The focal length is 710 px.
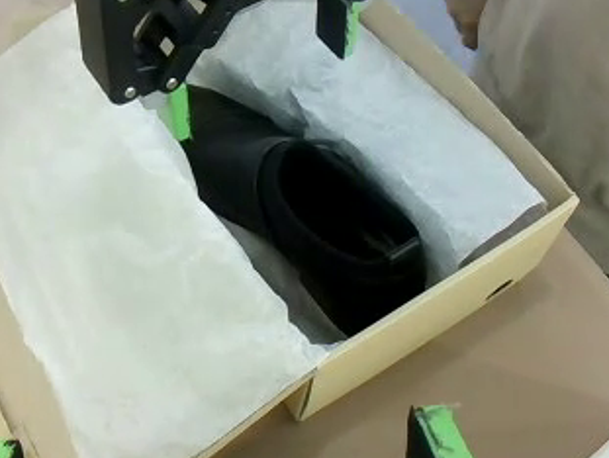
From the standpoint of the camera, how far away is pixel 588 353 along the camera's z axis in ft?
1.58

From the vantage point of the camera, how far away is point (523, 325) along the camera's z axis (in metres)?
0.49

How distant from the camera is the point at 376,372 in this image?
1.560ft

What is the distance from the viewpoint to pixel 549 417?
18.06 inches

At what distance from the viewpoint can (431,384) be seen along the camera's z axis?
1.562ft

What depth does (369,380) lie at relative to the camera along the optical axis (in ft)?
1.57

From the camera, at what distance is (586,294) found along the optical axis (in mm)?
505

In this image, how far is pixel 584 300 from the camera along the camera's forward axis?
50.3 cm

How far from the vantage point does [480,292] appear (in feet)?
1.50
